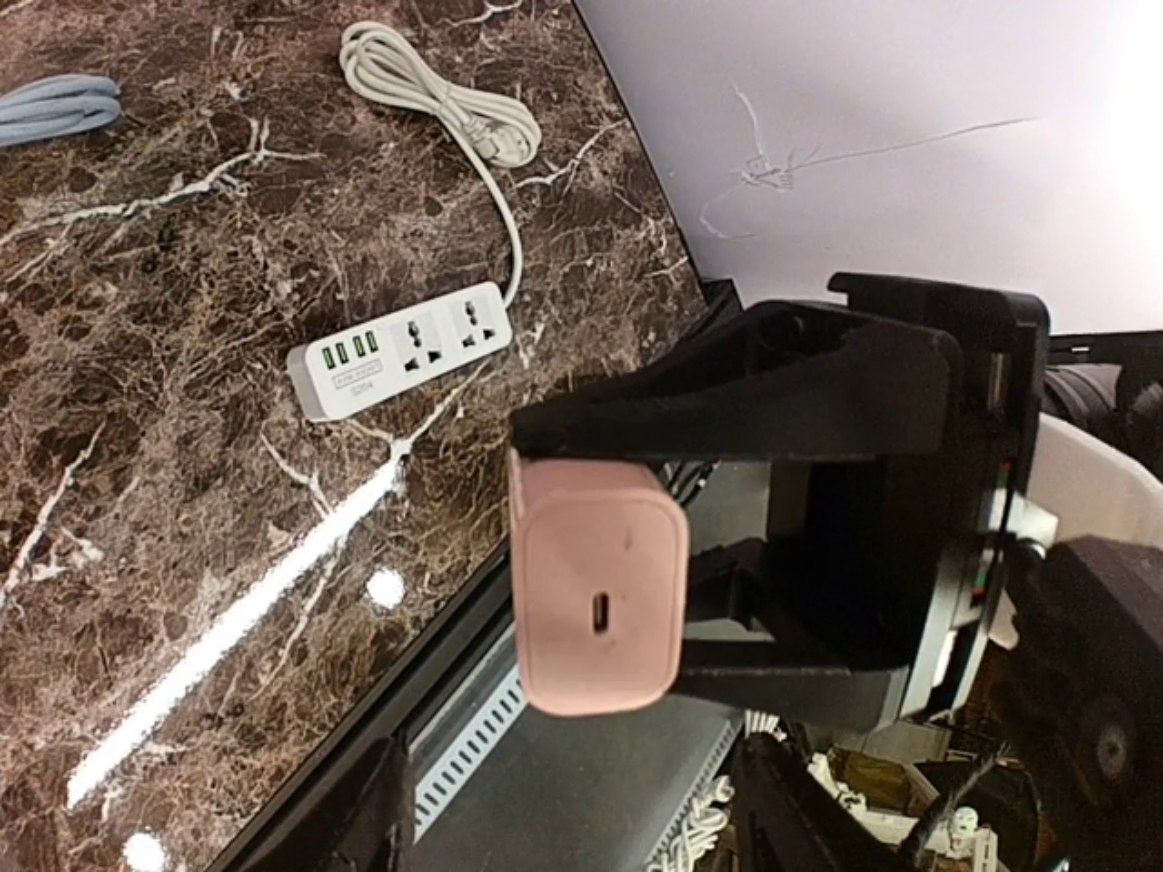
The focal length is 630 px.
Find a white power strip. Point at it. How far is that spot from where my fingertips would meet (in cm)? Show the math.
Where the fingertips would meet: at (580, 768), depth: about 9.2 cm
White power strip: at (349, 371), depth: about 35.6 cm
Forward = object depth - fingertip depth = 35.6 - 9.2 = 26.4 cm
Right of the fingertips: about -13.1 cm
Down from the fingertips: about -9.4 cm
Distance = sqrt(forward^2 + right^2 + down^2) = sqrt(26.4^2 + (-13.1)^2 + (-9.4)^2) = 30.9 cm
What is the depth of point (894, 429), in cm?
9.7
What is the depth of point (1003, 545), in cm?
10.9
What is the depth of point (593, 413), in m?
0.104
